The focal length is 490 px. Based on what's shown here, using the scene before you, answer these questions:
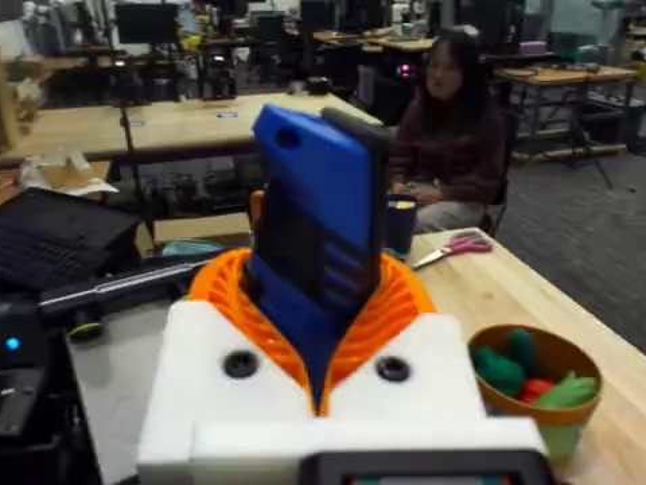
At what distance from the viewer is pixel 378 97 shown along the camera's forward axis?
187.60 inches

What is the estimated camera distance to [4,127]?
6.132ft

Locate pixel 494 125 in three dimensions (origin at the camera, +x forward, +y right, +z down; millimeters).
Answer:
(1906, 658, -448)

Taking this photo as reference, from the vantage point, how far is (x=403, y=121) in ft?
7.051

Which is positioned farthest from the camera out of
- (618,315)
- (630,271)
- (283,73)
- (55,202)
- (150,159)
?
(283,73)

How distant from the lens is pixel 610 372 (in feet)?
2.245

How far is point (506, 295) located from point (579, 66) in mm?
4195

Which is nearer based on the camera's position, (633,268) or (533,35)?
(633,268)

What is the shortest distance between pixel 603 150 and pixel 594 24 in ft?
4.079

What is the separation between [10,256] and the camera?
96.3 centimetres

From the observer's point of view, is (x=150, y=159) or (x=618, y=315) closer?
(x=150, y=159)

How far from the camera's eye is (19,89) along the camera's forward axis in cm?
245.2

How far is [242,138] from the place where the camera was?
1.992m

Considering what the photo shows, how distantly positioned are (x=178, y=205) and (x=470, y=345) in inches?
87.36

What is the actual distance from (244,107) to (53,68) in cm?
248.2

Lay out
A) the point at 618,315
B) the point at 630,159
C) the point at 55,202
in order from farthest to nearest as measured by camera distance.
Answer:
the point at 630,159 > the point at 618,315 > the point at 55,202

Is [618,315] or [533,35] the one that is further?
[533,35]

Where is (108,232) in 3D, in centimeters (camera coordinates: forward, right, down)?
(102.1, -45.1, -2.1)

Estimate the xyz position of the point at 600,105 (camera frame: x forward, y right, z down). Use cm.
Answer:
(447.1, 249.0, -122.8)

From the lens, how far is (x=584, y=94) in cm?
432.6

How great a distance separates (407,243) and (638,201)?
10.663 feet

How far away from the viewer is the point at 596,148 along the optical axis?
429.7cm

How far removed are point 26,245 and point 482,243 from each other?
3.074ft
